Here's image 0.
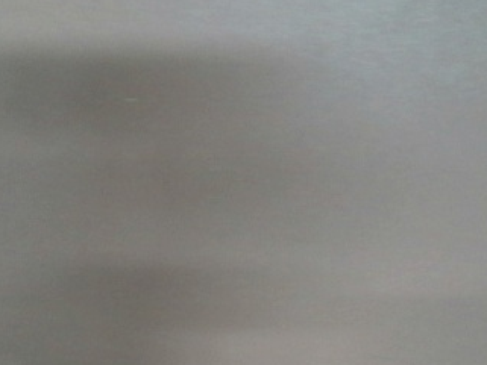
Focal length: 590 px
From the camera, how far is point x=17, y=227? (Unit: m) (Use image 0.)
I'd estimate 0.270 m.
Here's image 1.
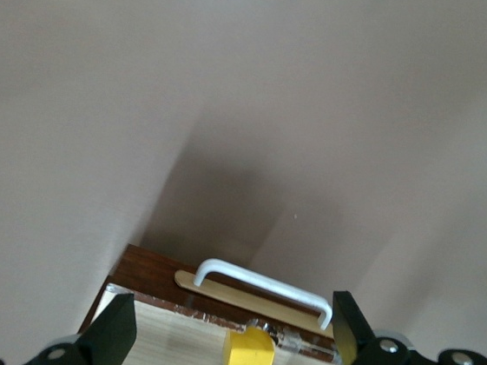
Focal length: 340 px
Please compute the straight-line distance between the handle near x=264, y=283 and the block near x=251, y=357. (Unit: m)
roughly 0.084 m
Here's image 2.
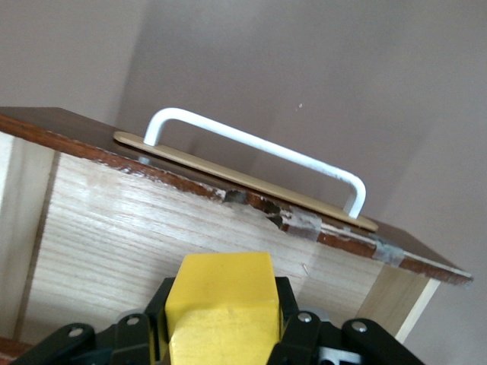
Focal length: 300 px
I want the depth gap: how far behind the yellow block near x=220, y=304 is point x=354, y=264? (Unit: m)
Looks like 0.136 m.
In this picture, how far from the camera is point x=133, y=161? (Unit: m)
Roughly 0.165 m from the viewpoint.
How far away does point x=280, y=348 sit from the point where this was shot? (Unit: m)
0.089 m from the camera.
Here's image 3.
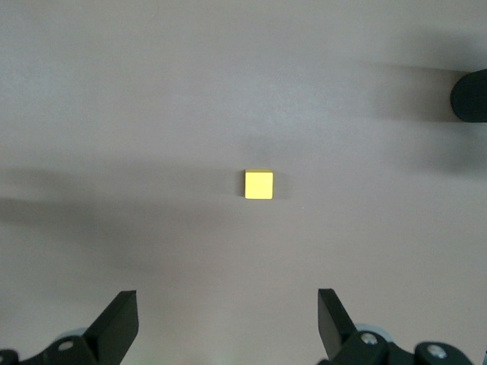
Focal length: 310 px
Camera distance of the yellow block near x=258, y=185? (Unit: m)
The yellow block near x=258, y=185 sits about 0.567 m away.
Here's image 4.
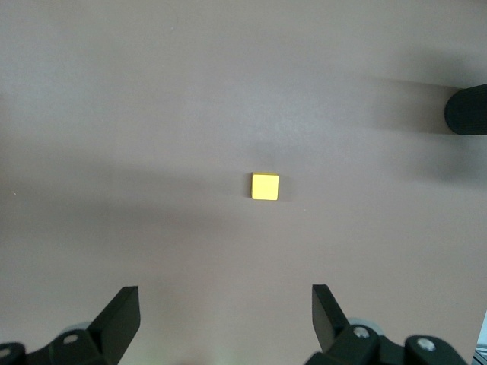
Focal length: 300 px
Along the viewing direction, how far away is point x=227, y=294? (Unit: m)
Around 0.660 m.
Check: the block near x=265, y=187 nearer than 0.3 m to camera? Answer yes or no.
no
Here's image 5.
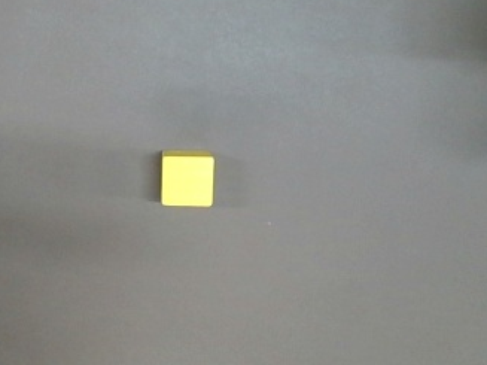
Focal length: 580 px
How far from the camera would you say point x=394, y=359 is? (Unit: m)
0.683 m.
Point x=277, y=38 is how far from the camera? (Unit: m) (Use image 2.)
The camera is 0.317 m from point x=277, y=38.
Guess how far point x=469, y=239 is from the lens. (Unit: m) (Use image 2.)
Approximately 0.408 m.
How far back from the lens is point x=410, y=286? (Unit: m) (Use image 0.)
Roughly 0.275 m.
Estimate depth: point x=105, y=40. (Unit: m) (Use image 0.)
I'd estimate 0.251 m.
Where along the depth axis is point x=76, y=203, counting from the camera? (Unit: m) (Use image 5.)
0.590 m from the camera.
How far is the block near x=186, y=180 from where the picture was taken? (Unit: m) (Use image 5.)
Estimated at 0.565 m.
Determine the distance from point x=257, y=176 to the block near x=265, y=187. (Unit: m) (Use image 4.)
Looks like 0.026 m.
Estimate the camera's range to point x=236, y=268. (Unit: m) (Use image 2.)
Maybe 0.155 m.
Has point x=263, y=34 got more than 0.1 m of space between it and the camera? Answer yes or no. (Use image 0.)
yes
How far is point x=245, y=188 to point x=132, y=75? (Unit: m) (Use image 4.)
Looks like 0.320 m.
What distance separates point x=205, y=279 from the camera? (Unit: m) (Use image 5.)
Somewhere near 0.629 m.
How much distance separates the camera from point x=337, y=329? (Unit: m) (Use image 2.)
It's about 0.114 m away.
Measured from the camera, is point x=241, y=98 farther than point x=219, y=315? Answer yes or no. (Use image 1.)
yes
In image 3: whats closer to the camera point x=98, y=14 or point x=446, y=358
Point x=446, y=358, it seems.
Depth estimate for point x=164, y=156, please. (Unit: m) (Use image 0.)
Maybe 0.262 m.
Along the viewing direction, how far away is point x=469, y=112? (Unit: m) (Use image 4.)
It's roughly 0.543 m from the lens.
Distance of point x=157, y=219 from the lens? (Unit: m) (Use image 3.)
I'd say 0.617 m.
